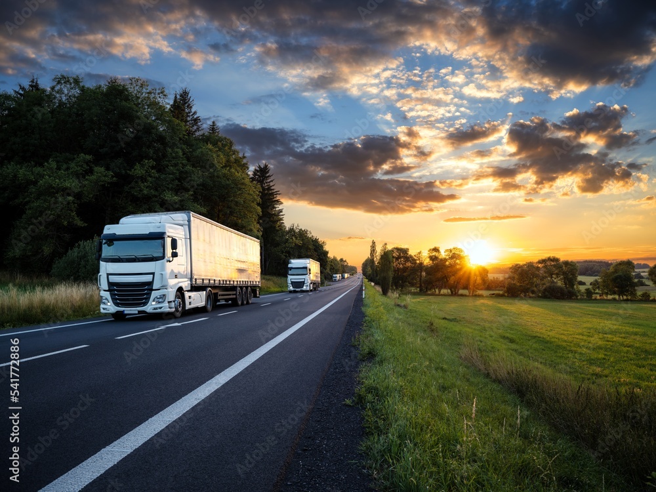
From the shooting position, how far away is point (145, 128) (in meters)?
34.1

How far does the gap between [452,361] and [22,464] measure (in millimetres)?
9017

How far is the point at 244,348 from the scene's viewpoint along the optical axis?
8055 millimetres

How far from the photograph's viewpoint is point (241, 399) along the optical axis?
181 inches

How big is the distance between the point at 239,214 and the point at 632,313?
1699 inches

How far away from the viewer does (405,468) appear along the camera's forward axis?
2812mm

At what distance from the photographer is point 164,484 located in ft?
8.68

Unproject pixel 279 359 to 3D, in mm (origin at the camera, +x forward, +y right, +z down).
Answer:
(7020, -912, 2123)

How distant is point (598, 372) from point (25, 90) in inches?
2111

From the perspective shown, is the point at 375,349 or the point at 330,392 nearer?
the point at 330,392

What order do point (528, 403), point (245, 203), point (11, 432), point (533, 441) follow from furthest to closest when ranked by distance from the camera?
point (245, 203)
point (528, 403)
point (533, 441)
point (11, 432)

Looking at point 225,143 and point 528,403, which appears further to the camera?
point 225,143

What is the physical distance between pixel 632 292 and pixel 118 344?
265 ft

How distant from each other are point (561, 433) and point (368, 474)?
460 centimetres

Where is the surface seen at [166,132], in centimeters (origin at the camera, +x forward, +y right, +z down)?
(3591, -1543, -1086)

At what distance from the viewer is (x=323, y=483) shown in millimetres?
2697

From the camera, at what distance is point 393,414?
387 cm

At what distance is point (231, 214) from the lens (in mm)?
45344

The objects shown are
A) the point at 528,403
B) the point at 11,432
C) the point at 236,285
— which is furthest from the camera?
the point at 236,285

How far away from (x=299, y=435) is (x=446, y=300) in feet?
197

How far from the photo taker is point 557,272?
7662cm

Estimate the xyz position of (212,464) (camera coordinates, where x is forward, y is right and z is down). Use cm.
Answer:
(296, -90, 171)

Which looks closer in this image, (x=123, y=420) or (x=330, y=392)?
(x=123, y=420)
